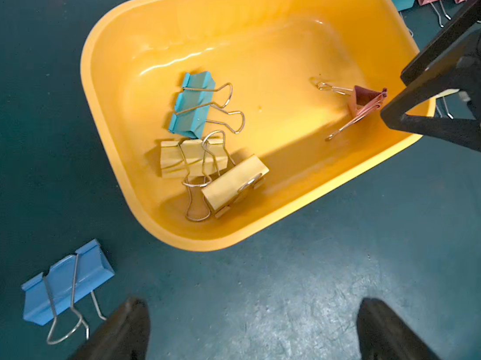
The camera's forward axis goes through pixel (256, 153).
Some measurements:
hey, could you tell me where the teal binder clip is compared to the gripper's fingertips? i'd like x, y, z in centimetres, with the camera's axes being x right, y forward, z up. (-5.1, 15.0, 8.5)
